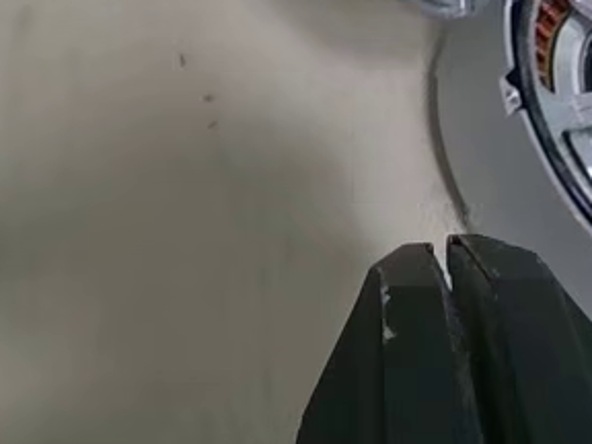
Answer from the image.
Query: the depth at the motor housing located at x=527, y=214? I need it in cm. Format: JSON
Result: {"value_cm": 14.6}
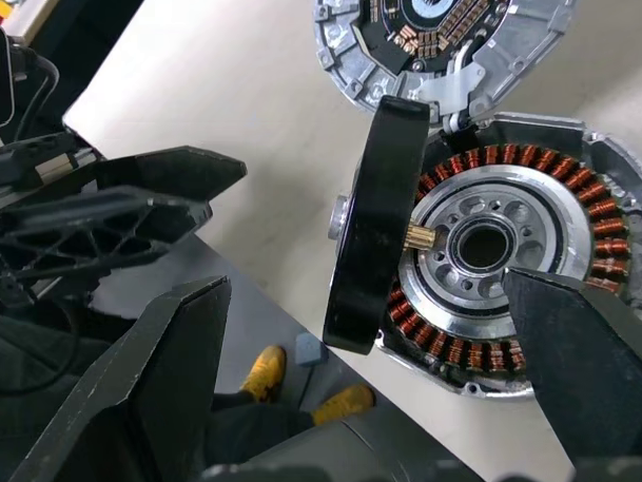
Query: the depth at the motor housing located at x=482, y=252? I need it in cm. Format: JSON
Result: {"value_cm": 13.5}
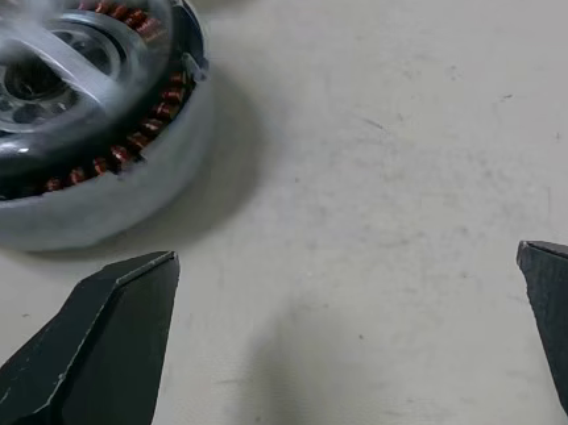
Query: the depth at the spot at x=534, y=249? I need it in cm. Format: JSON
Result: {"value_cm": 9.6}
